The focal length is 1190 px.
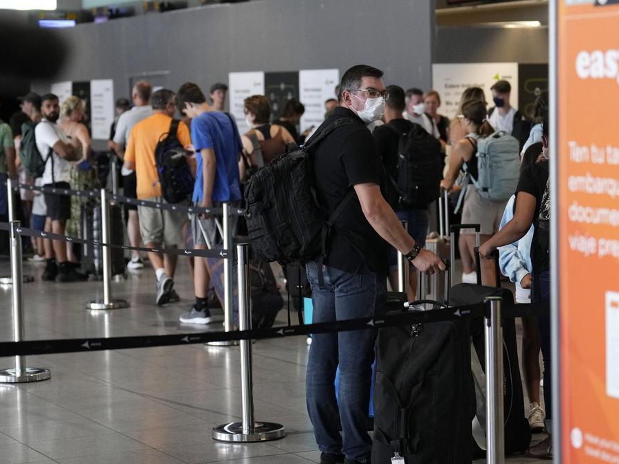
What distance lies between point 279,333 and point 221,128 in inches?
187

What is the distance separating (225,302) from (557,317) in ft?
17.6

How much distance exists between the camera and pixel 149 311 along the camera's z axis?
10.1 m

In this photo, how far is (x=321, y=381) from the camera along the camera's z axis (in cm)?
530

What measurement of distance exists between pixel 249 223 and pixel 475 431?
52.9 inches

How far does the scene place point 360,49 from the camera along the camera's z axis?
1465 centimetres

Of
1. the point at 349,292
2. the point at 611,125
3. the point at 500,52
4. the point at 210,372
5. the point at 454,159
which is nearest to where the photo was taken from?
the point at 611,125

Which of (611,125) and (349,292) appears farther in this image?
(349,292)

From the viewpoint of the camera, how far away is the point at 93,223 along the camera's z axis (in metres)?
11.8

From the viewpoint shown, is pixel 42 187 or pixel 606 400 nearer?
pixel 606 400

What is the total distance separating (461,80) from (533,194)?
8898 mm

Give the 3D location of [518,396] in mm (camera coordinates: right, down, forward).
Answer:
(945, 745, 5380)

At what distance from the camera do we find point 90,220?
38.5 feet

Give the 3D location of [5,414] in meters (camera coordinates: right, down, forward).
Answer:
(-1.67, 1.01, 6.53)

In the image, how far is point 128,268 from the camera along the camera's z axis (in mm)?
13060

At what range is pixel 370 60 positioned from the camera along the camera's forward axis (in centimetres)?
1452

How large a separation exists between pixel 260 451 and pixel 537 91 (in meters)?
9.16

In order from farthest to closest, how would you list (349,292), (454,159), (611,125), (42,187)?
(42,187) > (454,159) > (349,292) > (611,125)

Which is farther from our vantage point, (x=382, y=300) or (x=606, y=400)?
(x=382, y=300)

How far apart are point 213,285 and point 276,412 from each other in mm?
2949

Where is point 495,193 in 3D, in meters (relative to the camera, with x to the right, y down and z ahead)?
(1.45, -0.30, 9.27)

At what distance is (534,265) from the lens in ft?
17.8

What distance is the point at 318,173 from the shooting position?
5.05m
